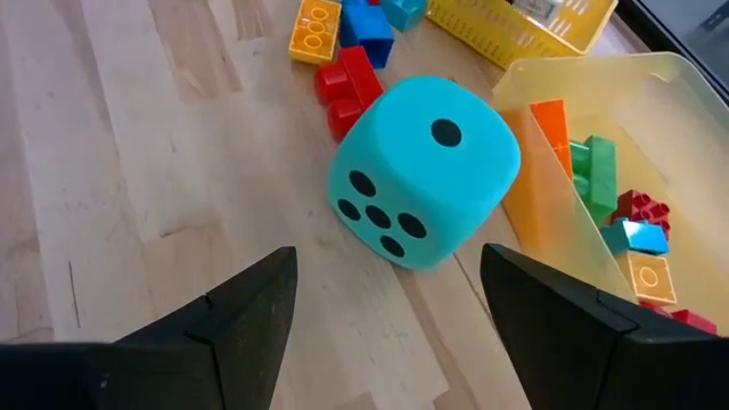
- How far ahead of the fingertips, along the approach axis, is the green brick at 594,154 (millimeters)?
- Roughly 173mm.
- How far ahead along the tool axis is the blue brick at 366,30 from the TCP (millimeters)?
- Roughly 209mm.
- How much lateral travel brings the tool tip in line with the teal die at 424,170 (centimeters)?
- Right by 1.7cm.
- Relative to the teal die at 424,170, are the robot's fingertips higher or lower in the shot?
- Lower.
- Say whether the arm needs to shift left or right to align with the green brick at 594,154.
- Right.
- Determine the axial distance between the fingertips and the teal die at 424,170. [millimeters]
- Roughly 72mm.
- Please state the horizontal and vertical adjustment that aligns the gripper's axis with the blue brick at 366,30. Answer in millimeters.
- Left by 9mm, up by 81mm.
